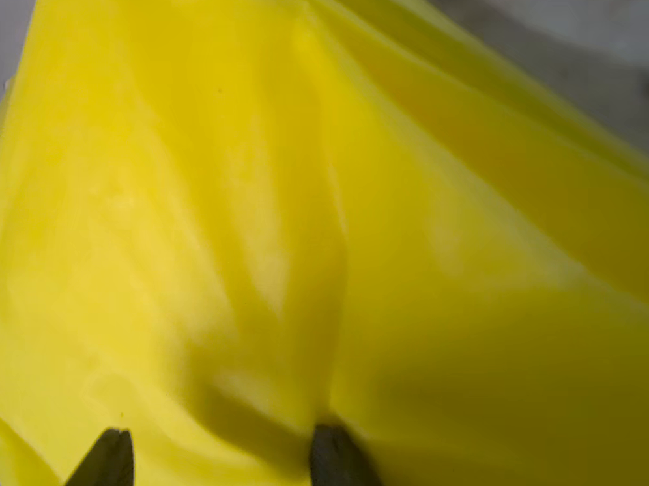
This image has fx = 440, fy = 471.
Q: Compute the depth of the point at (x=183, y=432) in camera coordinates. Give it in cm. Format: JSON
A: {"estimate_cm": 10.7}
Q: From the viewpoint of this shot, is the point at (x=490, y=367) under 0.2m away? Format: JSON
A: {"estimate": true}
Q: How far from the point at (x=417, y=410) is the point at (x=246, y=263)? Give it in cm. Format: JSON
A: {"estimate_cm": 4.1}
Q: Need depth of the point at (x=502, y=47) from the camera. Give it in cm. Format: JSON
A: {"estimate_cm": 8.3}
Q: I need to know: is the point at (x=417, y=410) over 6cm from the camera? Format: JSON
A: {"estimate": true}
